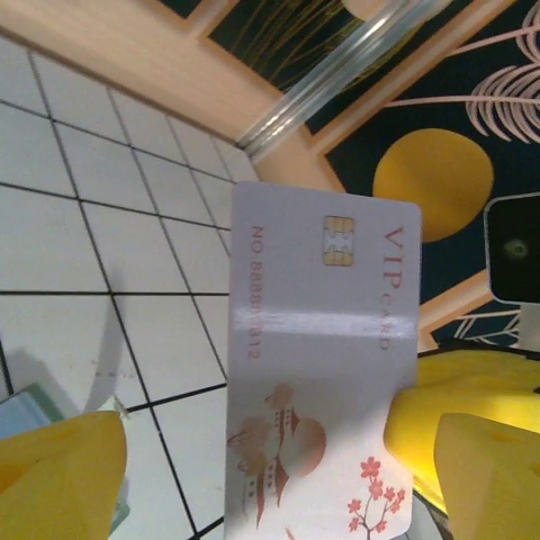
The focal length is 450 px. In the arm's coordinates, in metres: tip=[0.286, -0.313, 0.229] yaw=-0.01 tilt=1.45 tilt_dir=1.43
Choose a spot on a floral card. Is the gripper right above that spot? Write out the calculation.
Floral card: at (325, 276)
Spot straight below the gripper: (267, 440)
Gap right in the image ≈ -0.010 m (measured parallel to the ground, though from here the point appears right of the landing spot)
Gap up in the image ≈ 0.026 m
Image right, in the arm's axes = (cos(yaw), sin(yaw)) = (cos(-0.01), sin(-0.01)) = (1.000, -0.010)
Image up, in the arm's axes = (-sin(yaw), cos(yaw)) = (0.010, 1.000)
Move = gap right × image right + gap up × image up = -0.010 × (1.000, -0.010) + 0.026 × (0.010, 1.000) = (-0.010, 0.026) m
Goal = tip + move = (0.286, -0.313) + (-0.010, 0.026) = (0.276, -0.287) m
Length of the move = √((-0.010)² + 0.026²) = 0.028 m
Lined up (within 0.02 m)? 0.028 ≥ 0.02, so no
